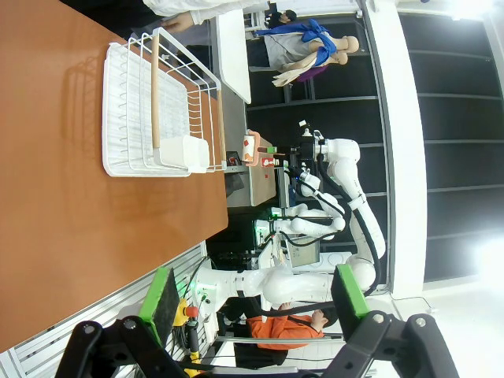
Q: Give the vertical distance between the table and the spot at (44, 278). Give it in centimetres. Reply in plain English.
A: Relative to the table, the height of the spot at (44, 278) is 0.0 centimeters.
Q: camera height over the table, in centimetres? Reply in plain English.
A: The lens's height over the table is 40.5 centimeters.
